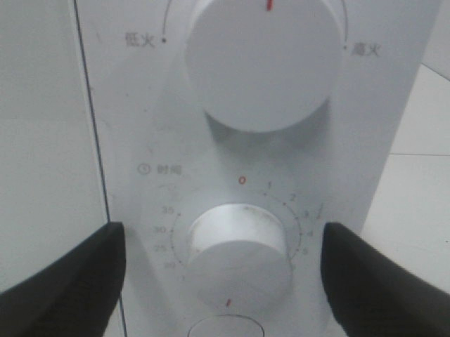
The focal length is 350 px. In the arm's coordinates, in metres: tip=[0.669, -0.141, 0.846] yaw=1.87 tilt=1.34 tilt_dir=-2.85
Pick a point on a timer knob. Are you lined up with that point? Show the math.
Timer knob: pixel (239, 246)
Going straight down, the gripper lands at: (225, 245)
Gap right in the picture ≈ 0.004 m
Gap up in the picture ≈ -0.004 m
Picture right, in the arm's axes = (cos(yaw), sin(yaw)) = (cos(1.87), sin(1.87)) = (-0.295, 0.956)
Picture up, in the arm's axes = (-sin(yaw), cos(yaw)) = (-0.956, -0.295)
Move = gap right × picture right + gap up × picture up = 0.004 × (-0.295, 0.956) + (-0.004) × (-0.956, -0.295) = (0.003, 0.005) m
Goal = tip + move = (0.669, -0.141) + (0.003, 0.005) = (0.672, -0.136) m
Length of the move = √(0.003² + 0.005²) = 0.006 m
Lined up (within 0.02 m)? 0.006 < 0.02, so yes
